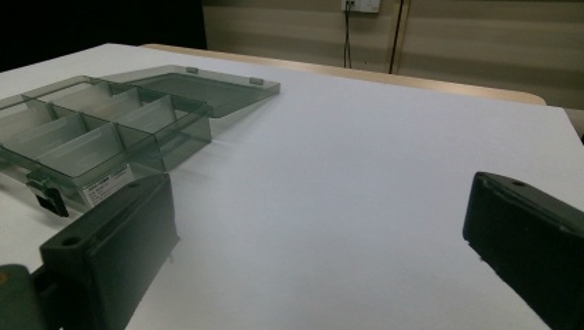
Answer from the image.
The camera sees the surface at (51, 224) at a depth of 21 cm.
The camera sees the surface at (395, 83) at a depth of 48 cm.
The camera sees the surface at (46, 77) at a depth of 48 cm.
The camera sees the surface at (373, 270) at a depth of 18 cm.
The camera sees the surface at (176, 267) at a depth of 18 cm.
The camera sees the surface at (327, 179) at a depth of 25 cm.
